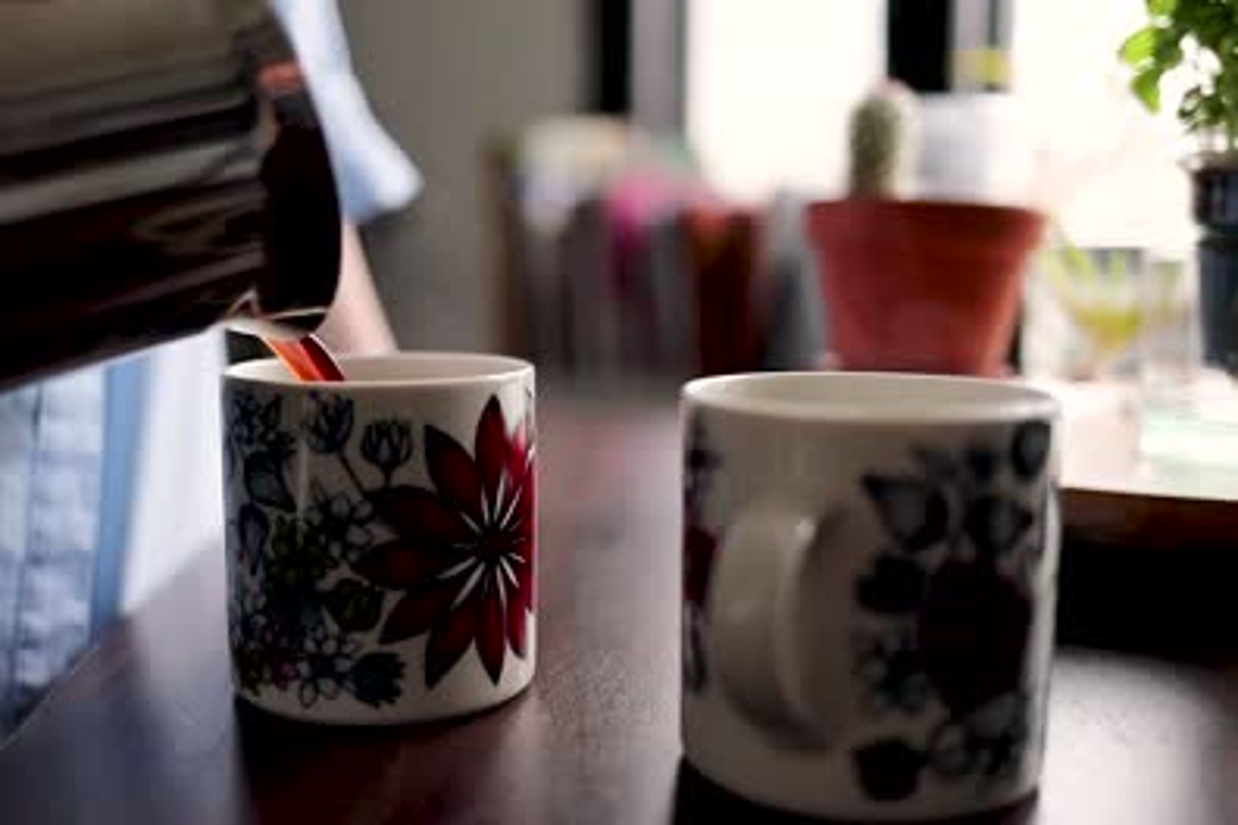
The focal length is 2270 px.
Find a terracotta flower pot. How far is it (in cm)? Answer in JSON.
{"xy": [920, 282], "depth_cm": 111.2}
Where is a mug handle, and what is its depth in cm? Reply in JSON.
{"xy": [767, 620], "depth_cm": 49.5}
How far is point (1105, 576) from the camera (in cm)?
68.6
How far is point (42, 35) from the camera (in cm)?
47.4
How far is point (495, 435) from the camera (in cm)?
57.8
